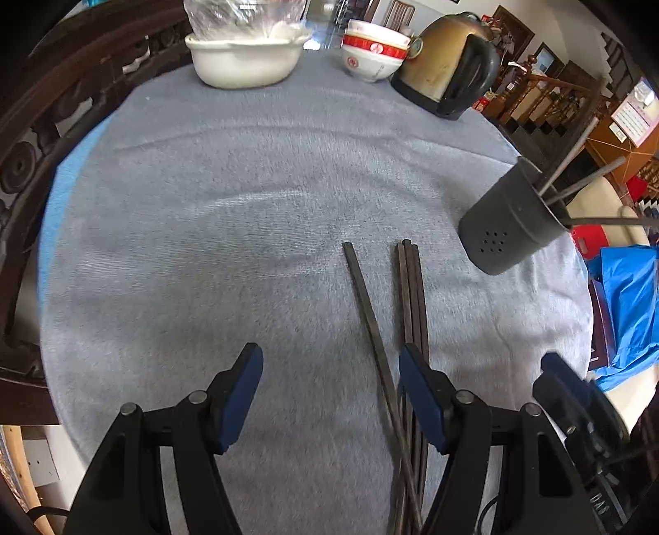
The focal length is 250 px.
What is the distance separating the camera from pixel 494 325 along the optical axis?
20.1 centimetres

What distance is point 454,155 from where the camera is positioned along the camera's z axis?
0.996 feet

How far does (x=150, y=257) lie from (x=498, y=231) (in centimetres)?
28.4

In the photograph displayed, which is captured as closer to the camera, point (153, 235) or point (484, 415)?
point (484, 415)

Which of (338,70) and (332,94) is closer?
(332,94)

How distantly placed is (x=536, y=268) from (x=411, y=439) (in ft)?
0.929

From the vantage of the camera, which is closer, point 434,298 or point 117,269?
point 117,269

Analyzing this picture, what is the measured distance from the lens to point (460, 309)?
0.198 metres

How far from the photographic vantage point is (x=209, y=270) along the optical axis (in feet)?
0.523

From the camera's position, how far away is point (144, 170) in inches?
6.91

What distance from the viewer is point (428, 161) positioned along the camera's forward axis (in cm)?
27.4

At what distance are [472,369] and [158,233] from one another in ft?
0.897

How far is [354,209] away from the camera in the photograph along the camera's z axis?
0.690ft

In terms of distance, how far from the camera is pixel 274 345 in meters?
0.151

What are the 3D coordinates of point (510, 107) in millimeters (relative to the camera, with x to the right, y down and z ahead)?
(2145, -2070, 1840)

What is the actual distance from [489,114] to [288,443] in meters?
3.575

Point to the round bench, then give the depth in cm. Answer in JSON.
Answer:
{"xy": [197, 214], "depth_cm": 17.3}

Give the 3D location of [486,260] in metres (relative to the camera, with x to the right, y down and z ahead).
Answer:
(0.153, -0.022, 0.211)
